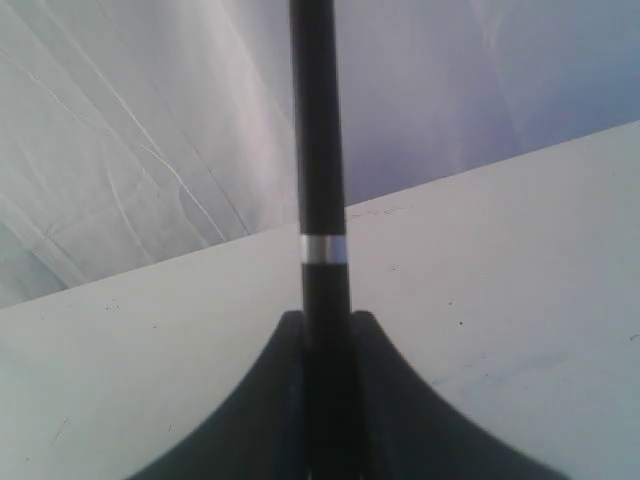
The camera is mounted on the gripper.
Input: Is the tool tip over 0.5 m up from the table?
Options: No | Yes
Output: No
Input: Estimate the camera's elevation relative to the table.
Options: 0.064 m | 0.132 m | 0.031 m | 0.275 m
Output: 0.275 m
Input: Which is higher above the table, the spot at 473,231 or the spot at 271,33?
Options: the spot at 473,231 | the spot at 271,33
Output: the spot at 271,33
